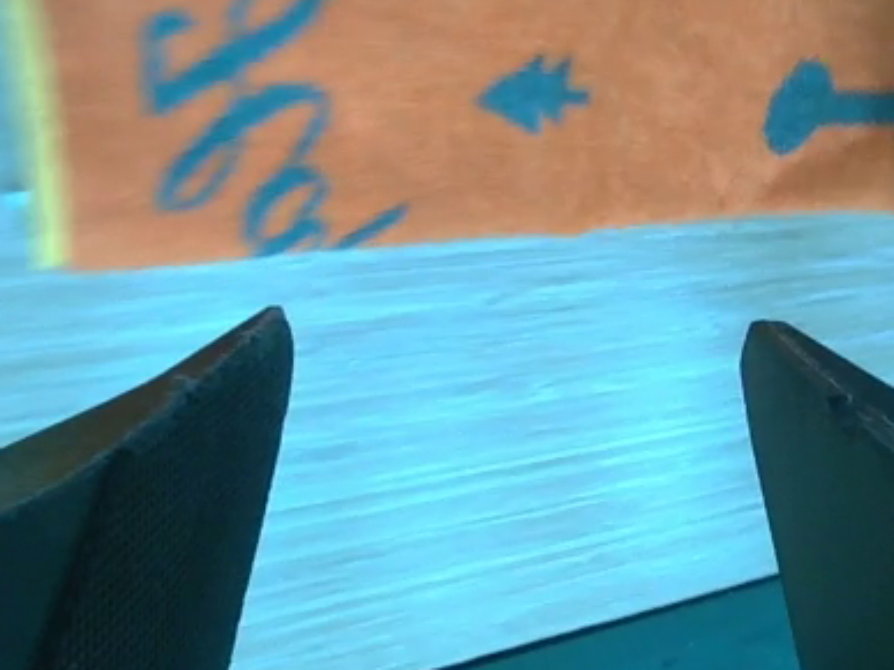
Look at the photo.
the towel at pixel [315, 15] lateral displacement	left by 5.7 cm
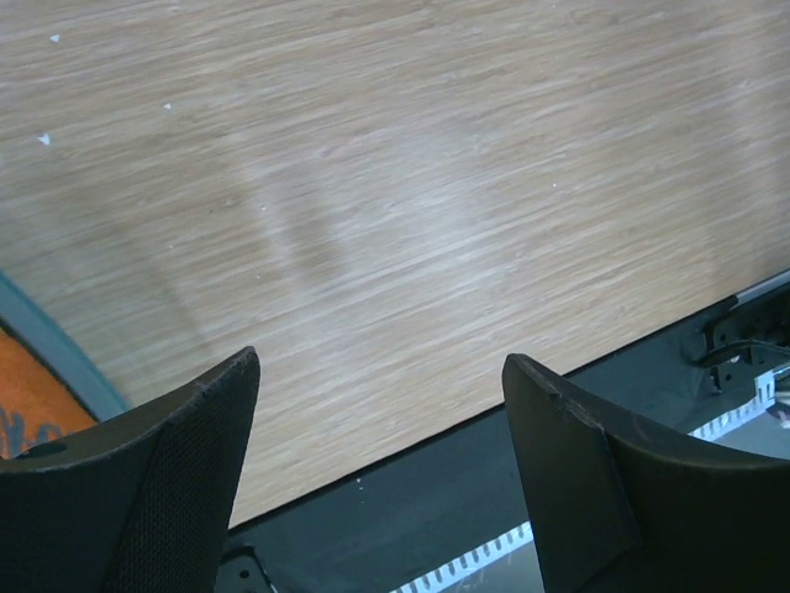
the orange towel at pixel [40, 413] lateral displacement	left by 17.8 cm
